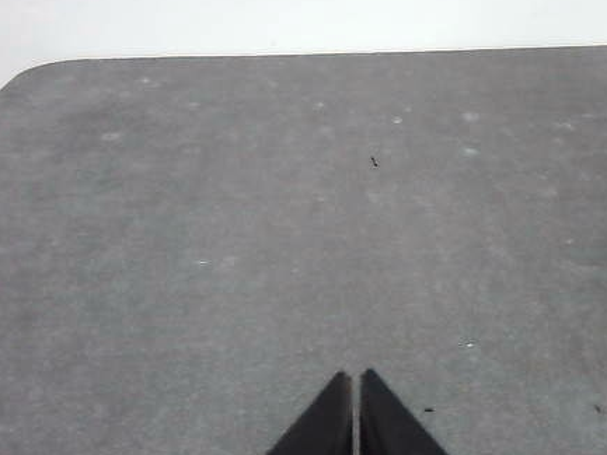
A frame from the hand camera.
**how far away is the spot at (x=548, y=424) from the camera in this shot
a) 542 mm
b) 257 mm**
b

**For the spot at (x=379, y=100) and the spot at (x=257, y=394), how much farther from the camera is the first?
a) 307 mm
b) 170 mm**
a

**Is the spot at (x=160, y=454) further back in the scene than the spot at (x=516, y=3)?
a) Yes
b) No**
b

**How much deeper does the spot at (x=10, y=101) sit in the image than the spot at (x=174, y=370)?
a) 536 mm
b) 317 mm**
b

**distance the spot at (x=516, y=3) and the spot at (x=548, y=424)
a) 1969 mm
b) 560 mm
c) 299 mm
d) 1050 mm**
b

